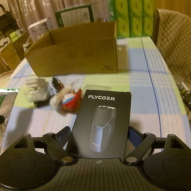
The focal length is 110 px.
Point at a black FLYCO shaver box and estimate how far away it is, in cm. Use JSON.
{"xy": [105, 111], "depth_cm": 13.6}
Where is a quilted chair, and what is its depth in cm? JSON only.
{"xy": [178, 44], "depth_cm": 53.0}
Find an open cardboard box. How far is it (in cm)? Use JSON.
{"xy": [75, 58], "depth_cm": 32.3}
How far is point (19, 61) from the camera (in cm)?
100.2
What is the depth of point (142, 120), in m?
0.248
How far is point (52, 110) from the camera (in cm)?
29.8
